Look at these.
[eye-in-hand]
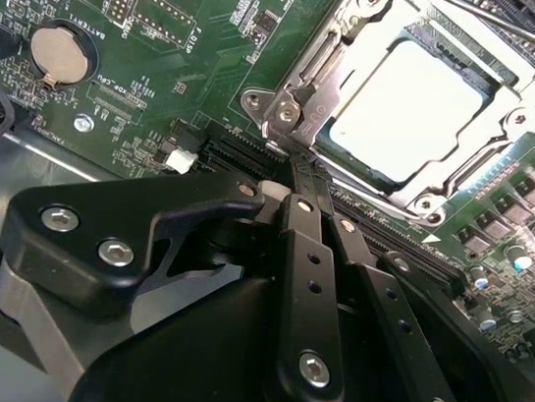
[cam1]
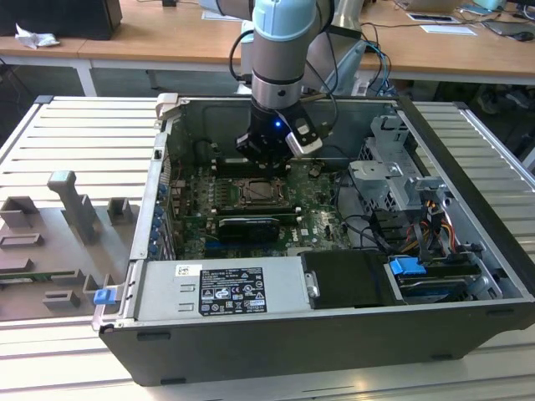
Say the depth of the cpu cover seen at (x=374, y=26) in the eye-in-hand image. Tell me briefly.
About 12.2 cm from the camera.

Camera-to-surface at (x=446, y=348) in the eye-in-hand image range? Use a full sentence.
The camera is 9.6 cm from the surface at (x=446, y=348) in the eye-in-hand image.

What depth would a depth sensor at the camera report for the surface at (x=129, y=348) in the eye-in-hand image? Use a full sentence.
The surface at (x=129, y=348) in the eye-in-hand image sits about 6.0 cm away.

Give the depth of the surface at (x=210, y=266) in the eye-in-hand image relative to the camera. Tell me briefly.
Roughly 10.7 cm from the viewpoint.

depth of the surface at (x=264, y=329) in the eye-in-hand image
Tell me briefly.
That's 7.5 cm.

